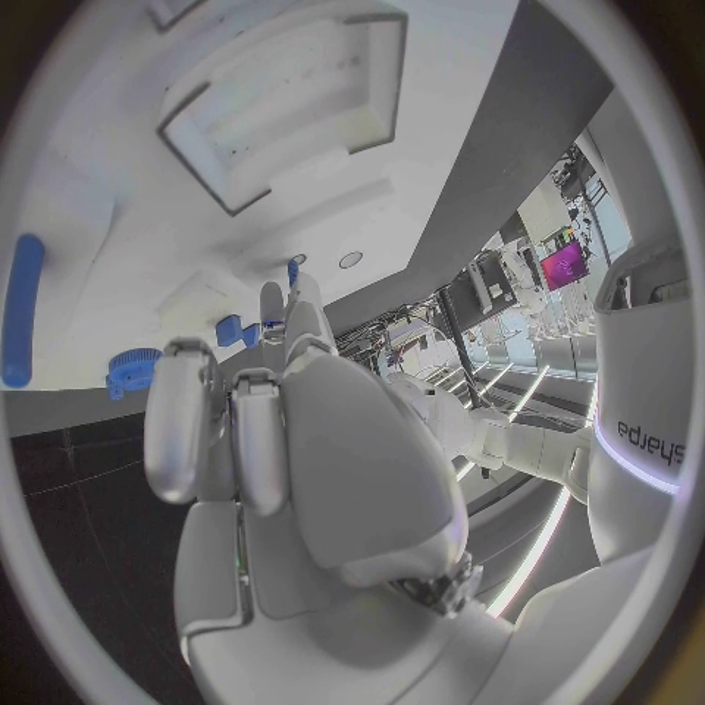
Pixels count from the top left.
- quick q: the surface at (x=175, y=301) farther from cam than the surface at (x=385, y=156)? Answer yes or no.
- yes
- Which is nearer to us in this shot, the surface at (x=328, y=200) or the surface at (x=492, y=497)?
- the surface at (x=328, y=200)
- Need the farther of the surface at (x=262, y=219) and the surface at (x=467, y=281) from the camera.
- the surface at (x=467, y=281)
